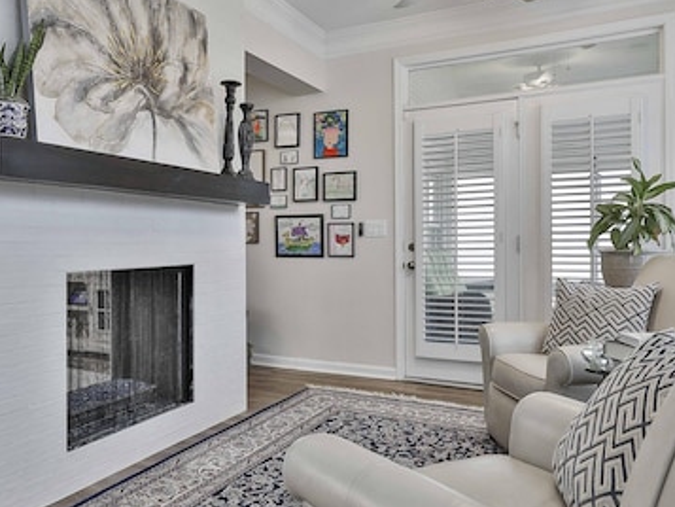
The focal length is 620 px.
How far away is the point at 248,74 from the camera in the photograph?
15.0 feet

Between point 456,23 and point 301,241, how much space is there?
200 centimetres

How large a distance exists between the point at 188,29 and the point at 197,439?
216 cm

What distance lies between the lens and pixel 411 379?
479 cm

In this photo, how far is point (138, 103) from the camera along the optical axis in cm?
282

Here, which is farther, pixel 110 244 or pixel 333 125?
pixel 333 125

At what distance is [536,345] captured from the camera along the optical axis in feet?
10.8

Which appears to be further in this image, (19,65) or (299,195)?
(299,195)

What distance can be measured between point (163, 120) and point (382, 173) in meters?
2.20

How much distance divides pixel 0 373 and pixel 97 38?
1.43m

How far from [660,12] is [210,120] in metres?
2.89

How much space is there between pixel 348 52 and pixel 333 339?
7.47 feet

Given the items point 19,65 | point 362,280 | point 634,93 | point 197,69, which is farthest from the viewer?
point 362,280

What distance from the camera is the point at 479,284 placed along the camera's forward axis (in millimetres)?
4558

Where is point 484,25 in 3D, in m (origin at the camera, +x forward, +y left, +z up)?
(4.52, -1.02, 1.61)

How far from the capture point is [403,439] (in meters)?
3.29

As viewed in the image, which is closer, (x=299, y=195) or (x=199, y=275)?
(x=199, y=275)

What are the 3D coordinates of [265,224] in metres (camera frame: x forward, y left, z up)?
(5.26, 0.62, 0.25)

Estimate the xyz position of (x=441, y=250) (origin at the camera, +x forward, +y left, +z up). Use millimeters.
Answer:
(4665, -742, 22)

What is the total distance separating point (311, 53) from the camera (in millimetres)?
4778

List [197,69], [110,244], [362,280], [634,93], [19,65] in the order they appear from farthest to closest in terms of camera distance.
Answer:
[362,280] > [634,93] > [197,69] > [110,244] > [19,65]

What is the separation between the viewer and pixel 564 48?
4.37 m

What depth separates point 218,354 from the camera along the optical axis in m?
3.54
